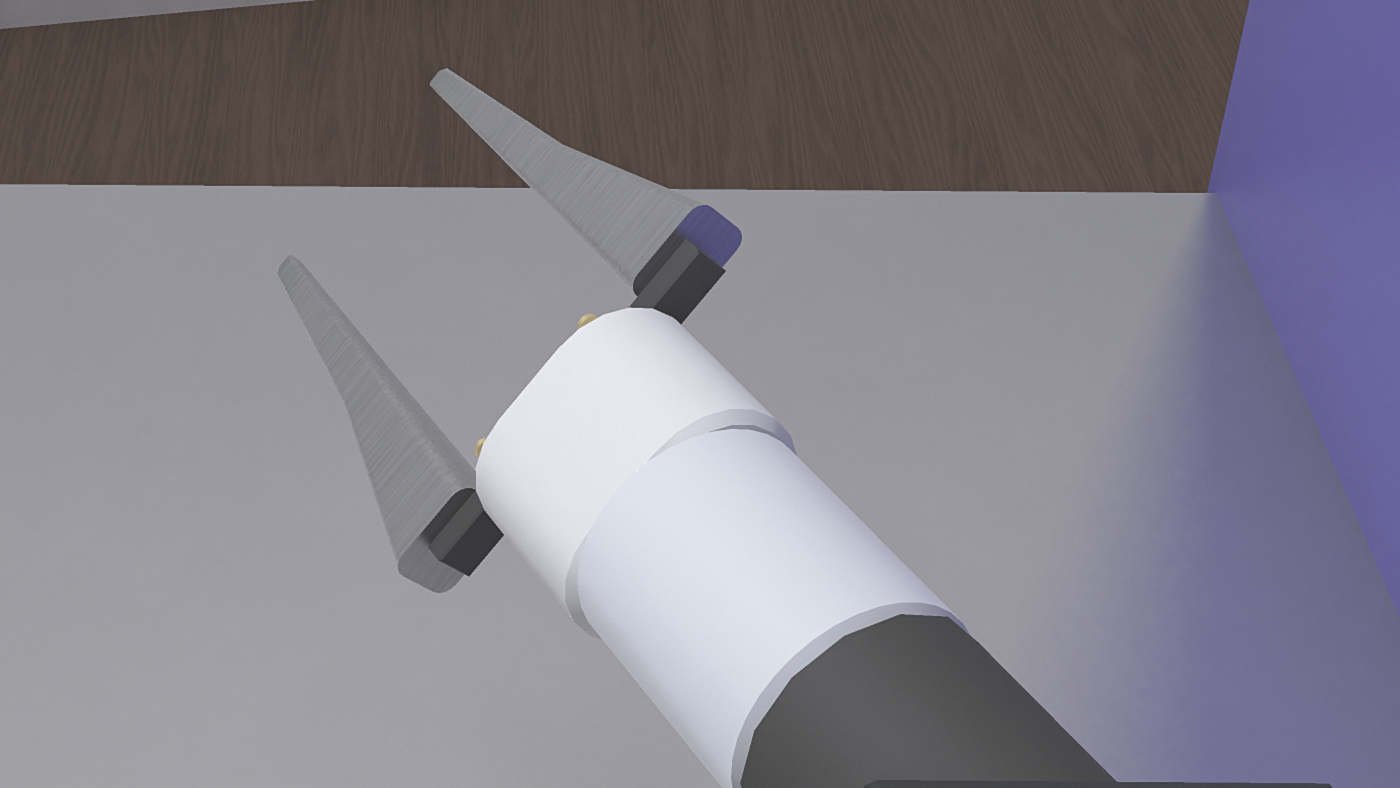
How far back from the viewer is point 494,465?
0.505m

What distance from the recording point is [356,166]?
262.8cm

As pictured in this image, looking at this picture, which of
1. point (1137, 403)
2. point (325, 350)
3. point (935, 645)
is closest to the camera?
point (935, 645)

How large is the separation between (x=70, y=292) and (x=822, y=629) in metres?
0.621

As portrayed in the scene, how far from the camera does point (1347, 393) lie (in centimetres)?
92.4

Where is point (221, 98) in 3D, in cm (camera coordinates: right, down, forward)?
(-53.4, -33.0, 272.1)

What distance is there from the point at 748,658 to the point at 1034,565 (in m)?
0.464

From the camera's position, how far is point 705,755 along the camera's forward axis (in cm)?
44.5

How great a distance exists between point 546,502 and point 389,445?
69mm

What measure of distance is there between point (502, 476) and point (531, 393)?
0.060 feet

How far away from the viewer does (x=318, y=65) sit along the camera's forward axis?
278.9 cm

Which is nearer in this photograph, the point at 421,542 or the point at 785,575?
the point at 785,575

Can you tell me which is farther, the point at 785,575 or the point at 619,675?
the point at 619,675

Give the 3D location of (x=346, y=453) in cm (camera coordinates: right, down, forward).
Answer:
(-13.2, 2.2, 91.1)

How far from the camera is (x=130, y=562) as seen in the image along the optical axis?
857mm

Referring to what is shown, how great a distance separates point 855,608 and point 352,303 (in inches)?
22.94

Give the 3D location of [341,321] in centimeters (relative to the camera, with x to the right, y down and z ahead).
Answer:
(-8.5, -1.7, 58.1)

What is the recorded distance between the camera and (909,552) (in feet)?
2.903

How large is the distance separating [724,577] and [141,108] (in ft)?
7.745

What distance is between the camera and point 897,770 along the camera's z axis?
1.330 feet

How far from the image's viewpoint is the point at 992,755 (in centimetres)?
40.3

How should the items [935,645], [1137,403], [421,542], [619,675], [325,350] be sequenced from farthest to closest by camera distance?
[1137,403] > [619,675] > [325,350] > [421,542] > [935,645]
